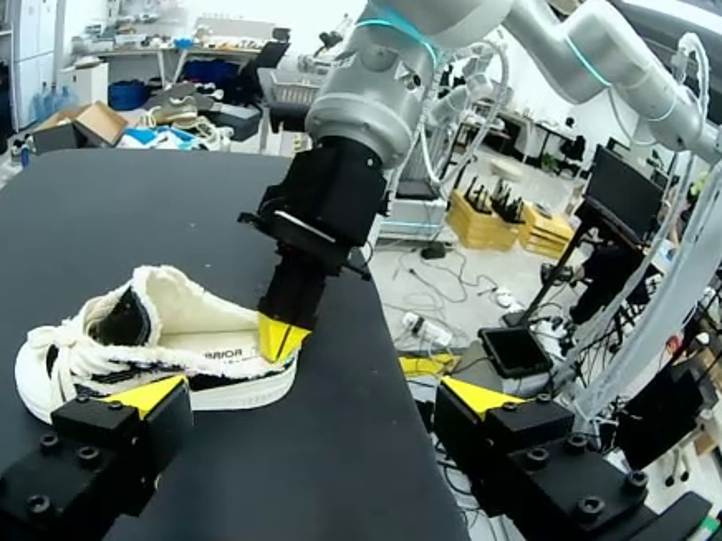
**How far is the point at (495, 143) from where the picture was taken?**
520.0 cm

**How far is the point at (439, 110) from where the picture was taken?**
183.2 cm

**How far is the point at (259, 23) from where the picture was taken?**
345.2 cm

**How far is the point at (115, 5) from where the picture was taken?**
264.5 cm

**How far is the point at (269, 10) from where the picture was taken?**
338.8 cm

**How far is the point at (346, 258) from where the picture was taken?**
30.3 cm

